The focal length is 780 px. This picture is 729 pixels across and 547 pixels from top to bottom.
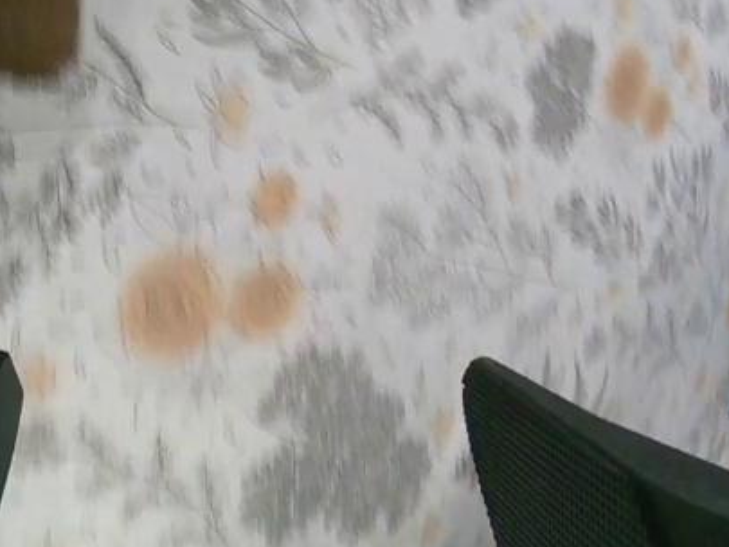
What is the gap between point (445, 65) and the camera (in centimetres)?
32.1

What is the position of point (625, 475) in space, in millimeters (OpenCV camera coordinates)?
(28, 23, 91)

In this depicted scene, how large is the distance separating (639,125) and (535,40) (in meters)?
0.114

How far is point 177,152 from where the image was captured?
0.795 feet

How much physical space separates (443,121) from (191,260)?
13.0 cm

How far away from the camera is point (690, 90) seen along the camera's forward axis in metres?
0.473

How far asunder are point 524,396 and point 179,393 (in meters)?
0.172

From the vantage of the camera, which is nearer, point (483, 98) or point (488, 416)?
point (488, 416)

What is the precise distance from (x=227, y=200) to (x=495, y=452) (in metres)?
0.156

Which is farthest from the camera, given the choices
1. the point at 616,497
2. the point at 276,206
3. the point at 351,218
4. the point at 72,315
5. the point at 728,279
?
the point at 728,279

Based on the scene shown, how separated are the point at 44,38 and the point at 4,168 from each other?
51 mm

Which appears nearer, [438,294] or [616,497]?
[616,497]

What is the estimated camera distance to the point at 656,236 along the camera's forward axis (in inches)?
19.30

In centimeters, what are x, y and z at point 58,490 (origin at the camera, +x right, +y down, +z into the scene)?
(-10.1, 7.1, 24.2)

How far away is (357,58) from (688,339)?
0.375 meters

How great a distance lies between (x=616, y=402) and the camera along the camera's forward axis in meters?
0.514

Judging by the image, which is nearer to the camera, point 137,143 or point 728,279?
point 137,143

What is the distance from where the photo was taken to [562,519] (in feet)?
0.351

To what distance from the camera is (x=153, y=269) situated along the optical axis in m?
0.247

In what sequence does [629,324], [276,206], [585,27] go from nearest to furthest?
1. [276,206]
2. [585,27]
3. [629,324]

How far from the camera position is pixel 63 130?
0.213 m

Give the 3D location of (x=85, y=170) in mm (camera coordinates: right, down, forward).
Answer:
(-84, -31, 221)

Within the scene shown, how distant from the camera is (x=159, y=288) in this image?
9.87 inches
